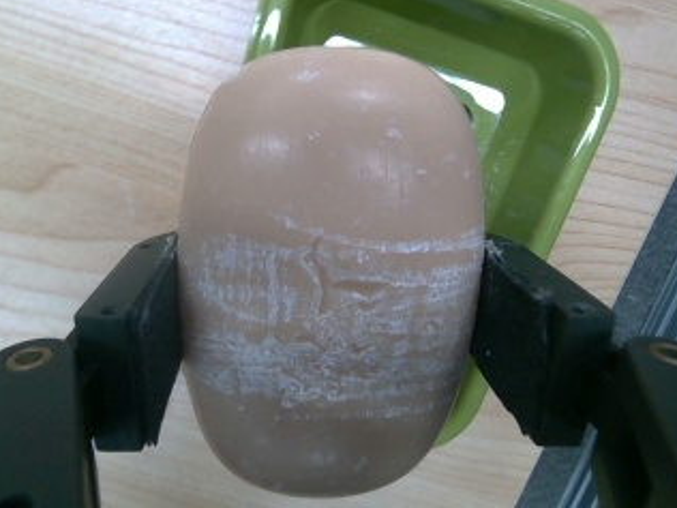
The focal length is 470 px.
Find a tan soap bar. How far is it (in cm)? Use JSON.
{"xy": [331, 245], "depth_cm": 7.3}
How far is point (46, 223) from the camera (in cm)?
15.8
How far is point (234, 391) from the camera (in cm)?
8.3
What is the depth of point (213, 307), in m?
0.08
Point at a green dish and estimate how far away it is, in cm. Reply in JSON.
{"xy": [519, 52], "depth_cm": 12.9}
